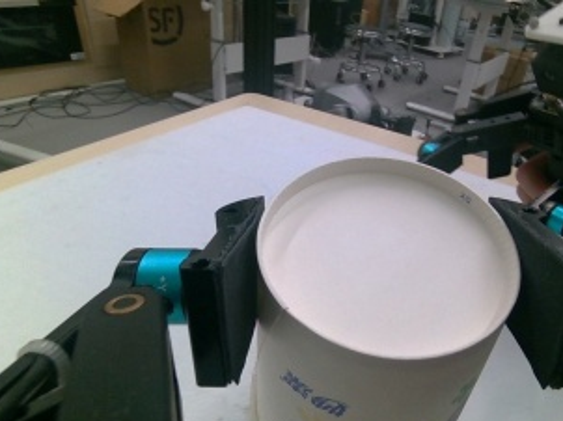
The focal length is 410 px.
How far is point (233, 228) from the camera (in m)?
0.09
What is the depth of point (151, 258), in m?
0.08
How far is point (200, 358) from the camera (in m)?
0.08
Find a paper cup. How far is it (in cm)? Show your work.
Location: (386, 256)
Edges: (261, 300), (509, 308)
Span in the image = √((509 − 261)² + (308 − 300)²) = 248 px
Real span ≈ 4.7 cm
Distance = focal length × real span / span in the image = 410 × 4.7 / 248 = 7.8 cm
